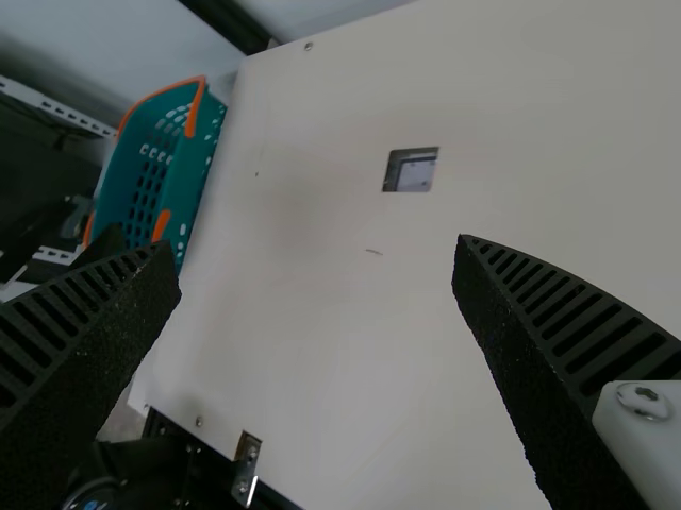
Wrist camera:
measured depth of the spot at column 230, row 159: 680 mm
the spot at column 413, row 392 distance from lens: 396 mm
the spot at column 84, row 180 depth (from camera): 1191 mm
